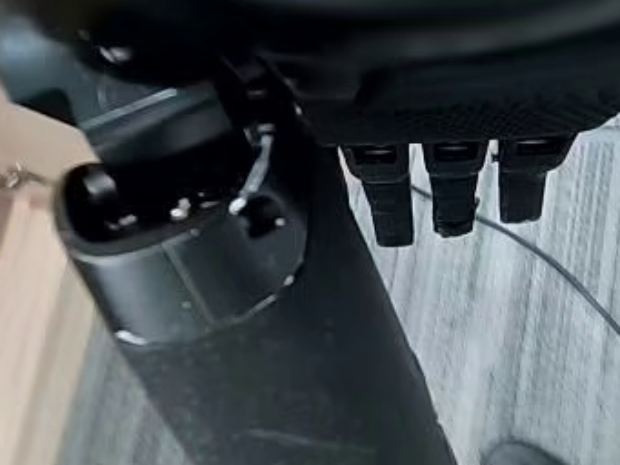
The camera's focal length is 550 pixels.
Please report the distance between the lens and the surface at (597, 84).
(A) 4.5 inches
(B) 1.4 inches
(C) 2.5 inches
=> (C) 2.5 inches
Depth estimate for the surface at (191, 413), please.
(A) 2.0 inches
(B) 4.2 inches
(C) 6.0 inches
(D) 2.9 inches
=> (D) 2.9 inches
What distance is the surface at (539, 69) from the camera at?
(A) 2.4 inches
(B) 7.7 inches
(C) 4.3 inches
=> (A) 2.4 inches
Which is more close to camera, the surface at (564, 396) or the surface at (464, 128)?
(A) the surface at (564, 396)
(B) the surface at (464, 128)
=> (B) the surface at (464, 128)
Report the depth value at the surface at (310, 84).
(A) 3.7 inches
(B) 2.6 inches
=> (B) 2.6 inches
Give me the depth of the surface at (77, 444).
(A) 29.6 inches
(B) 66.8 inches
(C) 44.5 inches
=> (A) 29.6 inches
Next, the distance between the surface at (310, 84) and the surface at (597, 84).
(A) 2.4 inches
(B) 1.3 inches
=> (B) 1.3 inches
